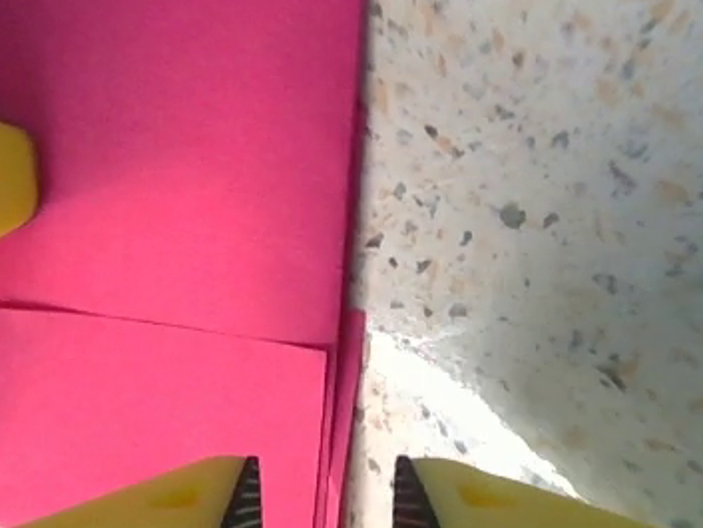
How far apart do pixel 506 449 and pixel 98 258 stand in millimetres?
80

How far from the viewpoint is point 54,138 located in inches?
5.62

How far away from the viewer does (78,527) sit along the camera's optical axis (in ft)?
0.23

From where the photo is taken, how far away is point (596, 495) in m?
0.11

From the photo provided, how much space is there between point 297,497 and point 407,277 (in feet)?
0.14

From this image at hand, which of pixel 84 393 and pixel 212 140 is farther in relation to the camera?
pixel 84 393

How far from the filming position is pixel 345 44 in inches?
4.66

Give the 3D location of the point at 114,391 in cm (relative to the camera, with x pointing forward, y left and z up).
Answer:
(14.8, 4.5, -2.4)

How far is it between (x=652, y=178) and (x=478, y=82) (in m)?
0.03

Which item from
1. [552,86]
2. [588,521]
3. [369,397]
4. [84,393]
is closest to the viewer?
[588,521]

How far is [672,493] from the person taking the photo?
101 millimetres

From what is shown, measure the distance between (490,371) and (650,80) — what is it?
4.5 cm

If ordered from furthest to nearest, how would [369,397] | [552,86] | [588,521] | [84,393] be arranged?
[84,393] → [369,397] → [552,86] → [588,521]

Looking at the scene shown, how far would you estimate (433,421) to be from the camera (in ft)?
0.39

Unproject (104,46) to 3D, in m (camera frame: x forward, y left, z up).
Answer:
(0.134, 0.044, 0.039)

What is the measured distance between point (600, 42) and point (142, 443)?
4.16 inches

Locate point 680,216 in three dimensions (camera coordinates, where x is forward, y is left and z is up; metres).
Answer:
(0.096, -0.040, 0.006)

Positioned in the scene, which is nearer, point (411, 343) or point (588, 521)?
point (588, 521)

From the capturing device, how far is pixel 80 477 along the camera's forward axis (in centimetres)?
15.7

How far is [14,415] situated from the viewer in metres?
0.16

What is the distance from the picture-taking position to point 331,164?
0.12 m

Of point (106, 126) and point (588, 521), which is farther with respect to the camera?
point (106, 126)

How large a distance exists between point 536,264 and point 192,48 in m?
0.07
